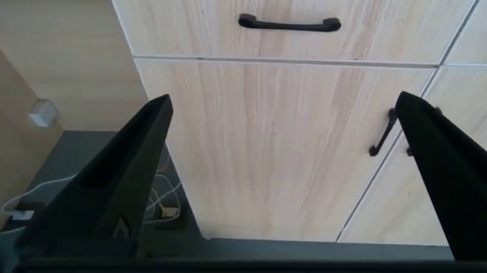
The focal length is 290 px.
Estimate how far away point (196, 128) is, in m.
0.56
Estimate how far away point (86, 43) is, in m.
1.02
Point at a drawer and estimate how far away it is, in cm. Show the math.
Pixel: (205, 9)
Endpoints: (116, 10), (460, 18)
Apparent size = sqrt((460 - 116)**2 + (18 - 10)**2) = 344 px
True size ~ 45.7 cm
Depth = focal length * true size / apparent size = 290 * 45.7 / 344 = 38.5 cm
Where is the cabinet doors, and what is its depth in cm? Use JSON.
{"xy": [275, 150], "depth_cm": 62.0}
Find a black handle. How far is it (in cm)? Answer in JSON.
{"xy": [289, 26], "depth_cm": 37.4}
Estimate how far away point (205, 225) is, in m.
0.97
